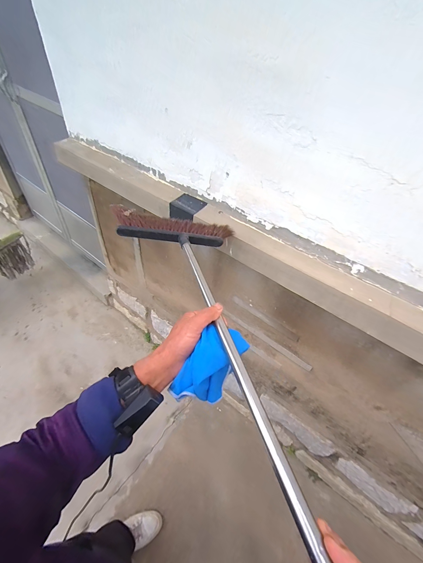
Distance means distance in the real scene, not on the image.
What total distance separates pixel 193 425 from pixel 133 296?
2.748 feet

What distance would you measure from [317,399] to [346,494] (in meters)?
0.58

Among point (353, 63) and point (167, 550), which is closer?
point (353, 63)

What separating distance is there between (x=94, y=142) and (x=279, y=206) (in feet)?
2.74

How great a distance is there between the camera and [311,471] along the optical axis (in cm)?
125.7

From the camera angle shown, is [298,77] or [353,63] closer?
[353,63]

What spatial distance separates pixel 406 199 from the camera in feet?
1.58

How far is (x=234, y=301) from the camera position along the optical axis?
97.5 cm

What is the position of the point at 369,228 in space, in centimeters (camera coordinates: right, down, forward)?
(34.4, -11.5, 54.6)

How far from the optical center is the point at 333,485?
119.9cm

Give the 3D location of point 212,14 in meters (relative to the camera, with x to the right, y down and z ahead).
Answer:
(0.003, -0.566, 0.531)

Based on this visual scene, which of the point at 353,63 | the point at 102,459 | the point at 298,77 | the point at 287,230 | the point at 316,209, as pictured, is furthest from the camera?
the point at 287,230

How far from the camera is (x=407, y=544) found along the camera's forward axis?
3.552ft

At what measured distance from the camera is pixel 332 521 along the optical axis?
1164 mm

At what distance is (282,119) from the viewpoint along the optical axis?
21.32 inches

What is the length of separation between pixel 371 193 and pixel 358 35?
258 mm

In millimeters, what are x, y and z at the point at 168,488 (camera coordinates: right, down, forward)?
(-204, 976, 1184)

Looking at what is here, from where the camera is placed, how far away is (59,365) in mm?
1517

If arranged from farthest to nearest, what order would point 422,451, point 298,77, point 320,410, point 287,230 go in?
point 320,410, point 422,451, point 287,230, point 298,77

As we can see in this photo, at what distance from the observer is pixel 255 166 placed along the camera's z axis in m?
0.63

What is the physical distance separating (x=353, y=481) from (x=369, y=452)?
0.889 ft

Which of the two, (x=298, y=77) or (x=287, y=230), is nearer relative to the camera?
(x=298, y=77)

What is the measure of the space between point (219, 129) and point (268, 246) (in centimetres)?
33.0
